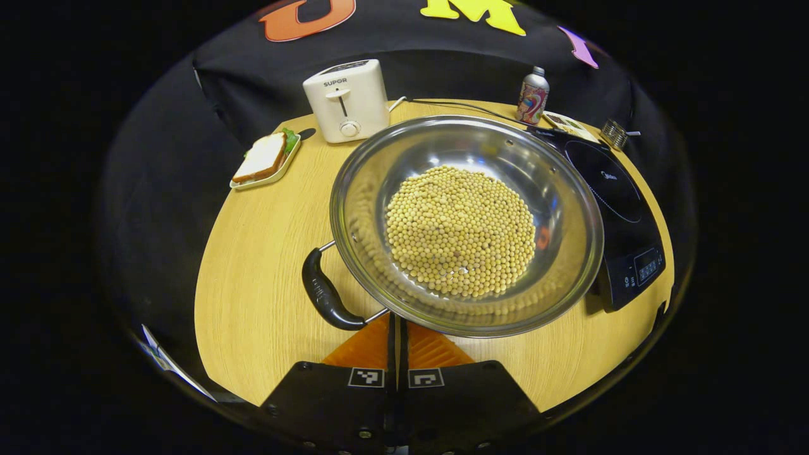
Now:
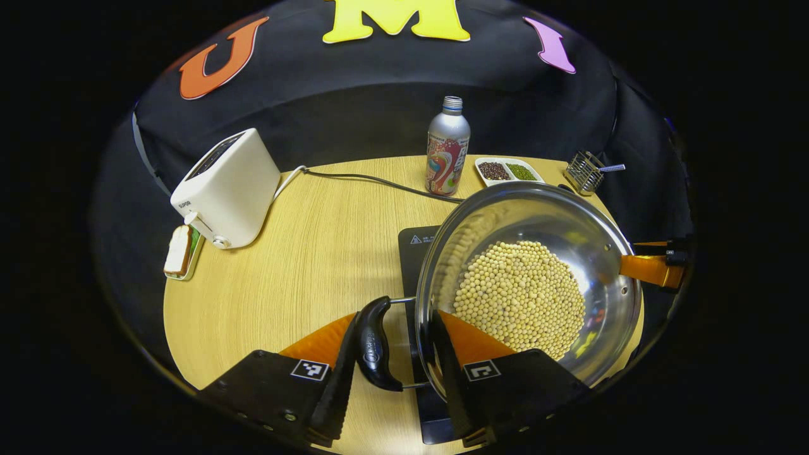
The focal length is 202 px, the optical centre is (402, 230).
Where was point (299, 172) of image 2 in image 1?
[403, 101]
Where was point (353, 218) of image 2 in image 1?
hidden
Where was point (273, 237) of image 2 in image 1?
hidden
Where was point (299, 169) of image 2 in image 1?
[403, 99]
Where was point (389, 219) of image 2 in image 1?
hidden
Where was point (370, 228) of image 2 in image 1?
hidden
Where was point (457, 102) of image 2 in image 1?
[540, 69]
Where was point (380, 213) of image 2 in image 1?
hidden
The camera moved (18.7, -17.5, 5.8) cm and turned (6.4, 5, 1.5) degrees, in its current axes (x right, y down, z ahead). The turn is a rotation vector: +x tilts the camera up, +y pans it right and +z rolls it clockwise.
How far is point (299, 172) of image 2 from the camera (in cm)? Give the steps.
In image 1: (403, 101)
Lens distortion: too large to triangulate
Depth by eye: about 40.1 cm
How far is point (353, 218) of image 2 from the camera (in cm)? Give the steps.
In image 1: hidden, so can't triangulate
Depth by eye: about 31.4 cm
